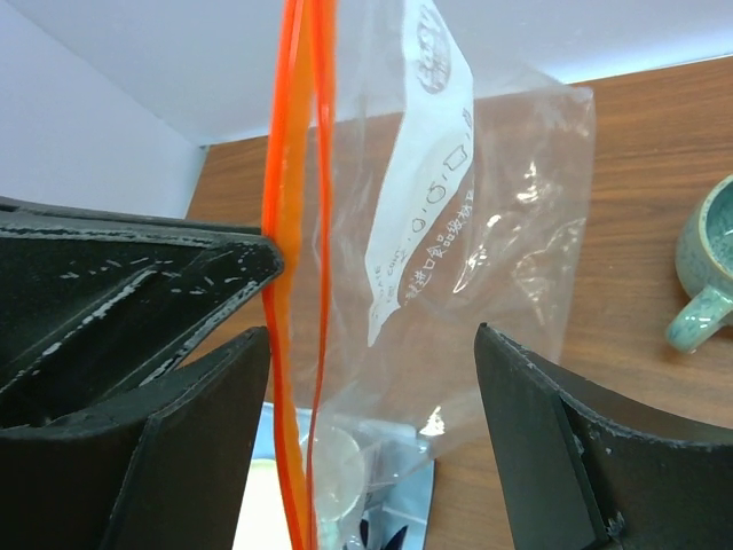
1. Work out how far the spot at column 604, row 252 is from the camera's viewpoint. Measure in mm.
388 millimetres, roughly.
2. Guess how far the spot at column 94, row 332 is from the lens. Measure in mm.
About 116 millimetres from the camera.
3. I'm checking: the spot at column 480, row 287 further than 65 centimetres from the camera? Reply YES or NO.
NO
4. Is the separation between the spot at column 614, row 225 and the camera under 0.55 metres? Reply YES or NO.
YES
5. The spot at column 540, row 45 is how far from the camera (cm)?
44.4 centimetres.
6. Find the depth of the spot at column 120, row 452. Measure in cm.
The camera is 6.3 centimetres from the spot at column 120, row 452.
